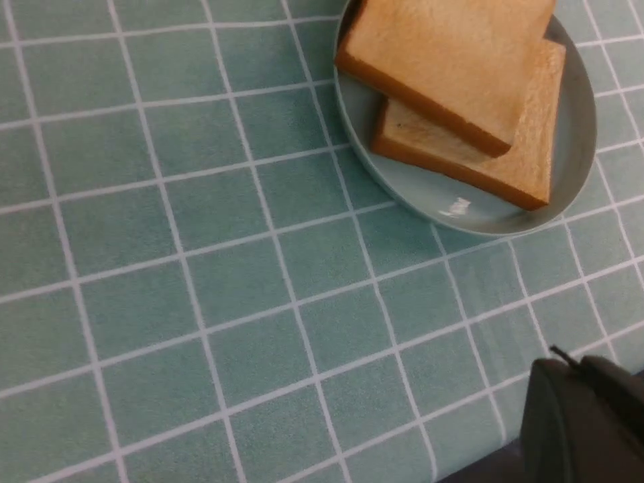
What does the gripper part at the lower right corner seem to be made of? Dark plastic or rubber
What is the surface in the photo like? Green with a white grid pattern
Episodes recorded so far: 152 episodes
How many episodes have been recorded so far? 152 episodes
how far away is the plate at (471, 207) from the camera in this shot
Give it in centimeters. Roughly 35.7cm from the viewpoint.
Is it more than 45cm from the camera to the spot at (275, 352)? No.
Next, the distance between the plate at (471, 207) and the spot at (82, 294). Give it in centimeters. Just about 21.7cm.
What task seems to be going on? The gripper seems to be handling slices of bread on a plate.
